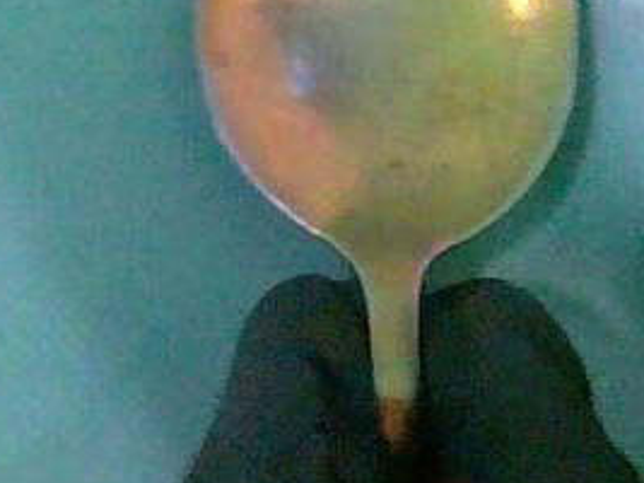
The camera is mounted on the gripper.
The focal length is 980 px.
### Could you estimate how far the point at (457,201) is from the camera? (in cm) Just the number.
9.8

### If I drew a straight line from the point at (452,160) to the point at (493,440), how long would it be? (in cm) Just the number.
2.9

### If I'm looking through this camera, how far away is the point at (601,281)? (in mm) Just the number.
96

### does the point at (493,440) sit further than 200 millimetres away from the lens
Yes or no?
no

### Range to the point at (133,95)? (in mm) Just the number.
95

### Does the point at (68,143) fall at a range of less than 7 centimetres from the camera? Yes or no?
no

